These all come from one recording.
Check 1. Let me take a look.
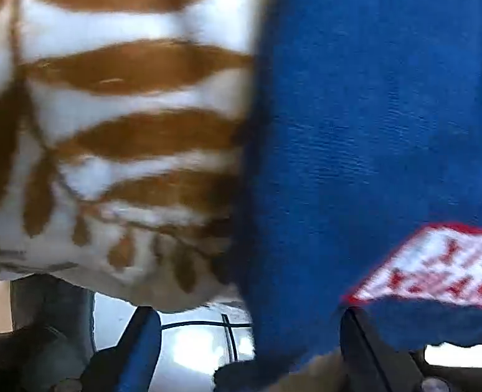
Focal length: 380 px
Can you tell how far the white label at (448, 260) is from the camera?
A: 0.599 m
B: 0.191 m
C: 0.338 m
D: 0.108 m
D: 0.108 m
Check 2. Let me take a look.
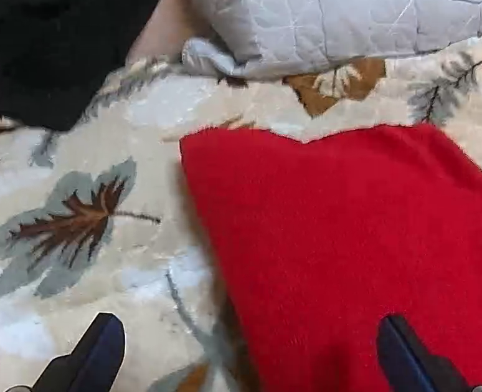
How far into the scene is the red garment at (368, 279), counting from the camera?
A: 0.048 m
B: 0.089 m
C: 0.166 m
C: 0.166 m
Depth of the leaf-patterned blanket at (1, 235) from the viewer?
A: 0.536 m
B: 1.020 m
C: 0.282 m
C: 0.282 m
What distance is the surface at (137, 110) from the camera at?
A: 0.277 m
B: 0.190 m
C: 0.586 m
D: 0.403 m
D: 0.403 m
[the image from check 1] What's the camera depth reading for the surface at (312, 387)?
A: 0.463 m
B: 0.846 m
A: 0.463 m
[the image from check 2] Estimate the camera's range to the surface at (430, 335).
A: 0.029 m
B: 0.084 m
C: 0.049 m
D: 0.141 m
D: 0.141 m
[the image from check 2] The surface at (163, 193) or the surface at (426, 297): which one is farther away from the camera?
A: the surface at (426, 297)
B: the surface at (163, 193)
B: the surface at (163, 193)
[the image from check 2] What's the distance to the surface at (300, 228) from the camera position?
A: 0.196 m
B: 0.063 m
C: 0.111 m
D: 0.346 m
A: 0.196 m
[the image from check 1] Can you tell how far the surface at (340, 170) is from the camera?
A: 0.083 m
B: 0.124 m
A: 0.083 m
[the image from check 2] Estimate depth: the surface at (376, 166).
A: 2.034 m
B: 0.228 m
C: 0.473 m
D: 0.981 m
B: 0.228 m
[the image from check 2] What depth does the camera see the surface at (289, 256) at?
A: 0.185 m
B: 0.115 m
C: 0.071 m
A: 0.185 m
